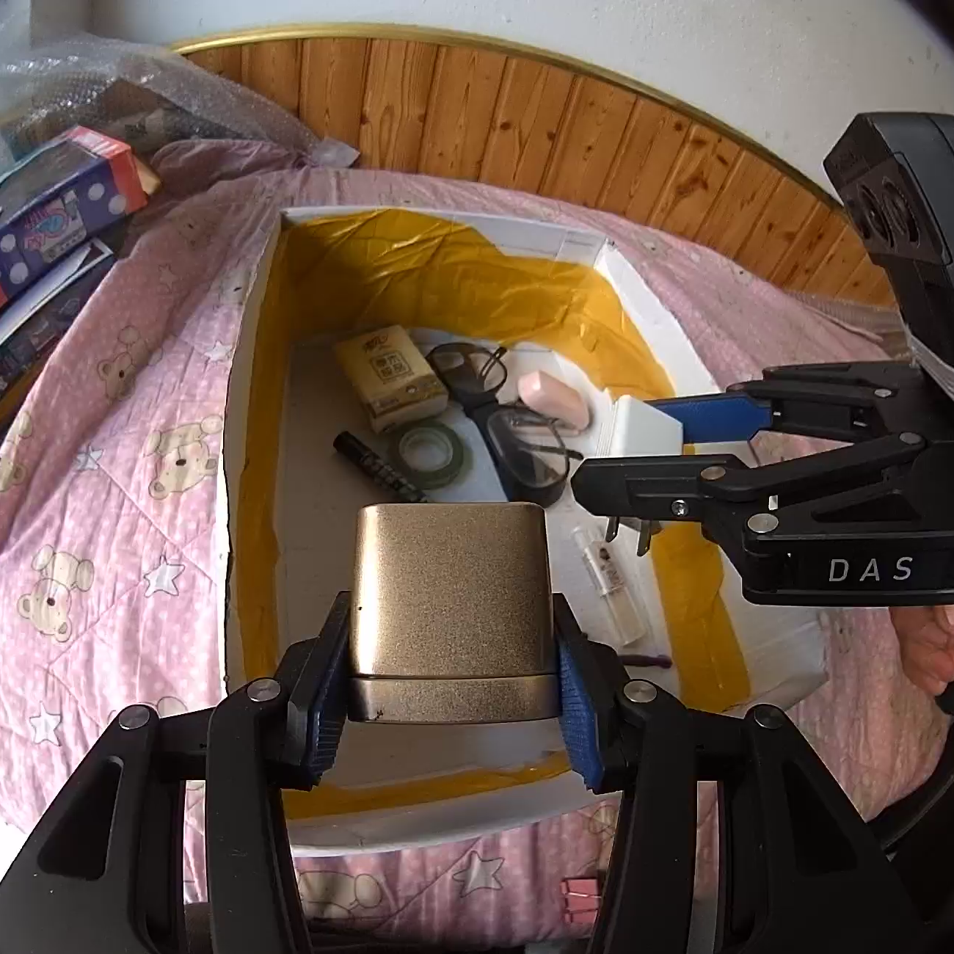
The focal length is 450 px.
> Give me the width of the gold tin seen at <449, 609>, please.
I'd estimate 1.7in.
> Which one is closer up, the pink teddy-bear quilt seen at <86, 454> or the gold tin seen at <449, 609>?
The gold tin, I think.
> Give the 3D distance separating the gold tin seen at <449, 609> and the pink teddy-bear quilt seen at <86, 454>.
Just about 12.0in.
